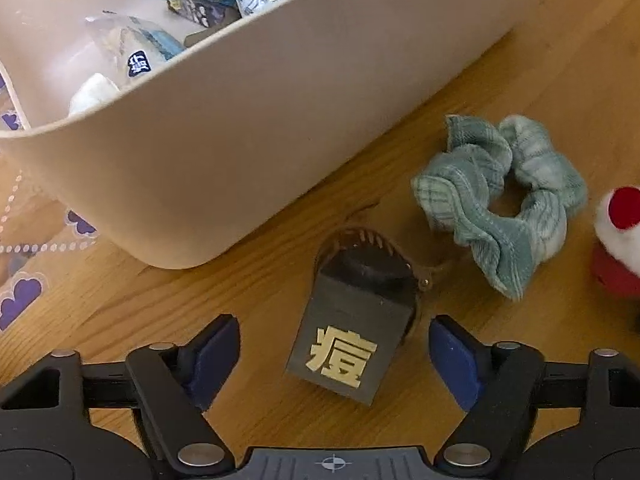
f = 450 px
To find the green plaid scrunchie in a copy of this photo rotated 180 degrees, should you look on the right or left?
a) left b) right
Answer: a)
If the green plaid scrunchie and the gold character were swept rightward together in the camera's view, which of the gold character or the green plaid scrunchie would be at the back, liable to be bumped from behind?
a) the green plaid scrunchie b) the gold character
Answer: b)
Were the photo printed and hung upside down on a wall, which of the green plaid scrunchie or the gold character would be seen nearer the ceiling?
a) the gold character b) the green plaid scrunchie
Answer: a)
